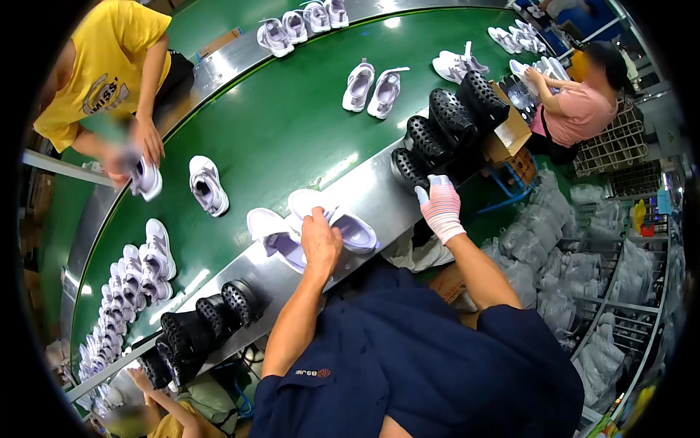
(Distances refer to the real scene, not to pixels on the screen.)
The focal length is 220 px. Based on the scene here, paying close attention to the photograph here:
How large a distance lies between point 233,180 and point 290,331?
1.658 feet

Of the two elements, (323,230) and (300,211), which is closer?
(323,230)

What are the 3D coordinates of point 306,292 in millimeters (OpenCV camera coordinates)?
(-94, 128, 384)

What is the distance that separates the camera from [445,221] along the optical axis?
0.460 meters

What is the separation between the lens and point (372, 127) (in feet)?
2.277

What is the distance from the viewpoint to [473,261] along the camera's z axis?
0.394 meters

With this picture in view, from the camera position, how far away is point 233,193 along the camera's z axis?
62.0 cm

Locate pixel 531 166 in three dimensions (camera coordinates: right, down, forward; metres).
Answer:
(0.931, -0.294, 0.907)

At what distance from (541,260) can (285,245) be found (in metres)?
1.656

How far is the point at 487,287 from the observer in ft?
1.158

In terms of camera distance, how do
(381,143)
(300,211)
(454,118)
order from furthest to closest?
(381,143), (300,211), (454,118)

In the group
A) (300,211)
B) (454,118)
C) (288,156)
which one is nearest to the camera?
(454,118)

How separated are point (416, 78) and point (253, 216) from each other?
76.2cm

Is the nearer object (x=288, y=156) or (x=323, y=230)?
(x=323, y=230)

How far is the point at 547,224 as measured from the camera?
1142 mm

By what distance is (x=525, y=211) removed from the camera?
136.1 centimetres

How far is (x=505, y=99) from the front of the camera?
623mm

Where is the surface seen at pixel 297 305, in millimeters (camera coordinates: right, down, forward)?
(-108, 148, 365)

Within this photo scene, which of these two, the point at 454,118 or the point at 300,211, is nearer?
the point at 454,118

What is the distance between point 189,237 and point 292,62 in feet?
2.352

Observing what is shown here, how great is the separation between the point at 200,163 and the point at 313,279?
0.526m

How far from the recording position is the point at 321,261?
424 mm

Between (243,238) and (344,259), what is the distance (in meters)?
0.314
